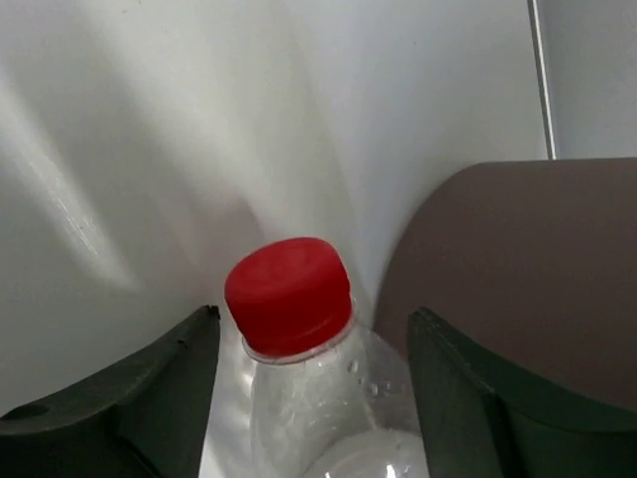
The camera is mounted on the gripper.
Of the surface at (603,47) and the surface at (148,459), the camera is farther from the surface at (603,47).
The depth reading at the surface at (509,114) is twenty-six centimetres.
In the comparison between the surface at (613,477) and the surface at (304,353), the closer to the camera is the surface at (613,477).
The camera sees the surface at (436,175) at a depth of twenty-two centimetres.
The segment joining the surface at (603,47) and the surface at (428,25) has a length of eighteen centimetres.
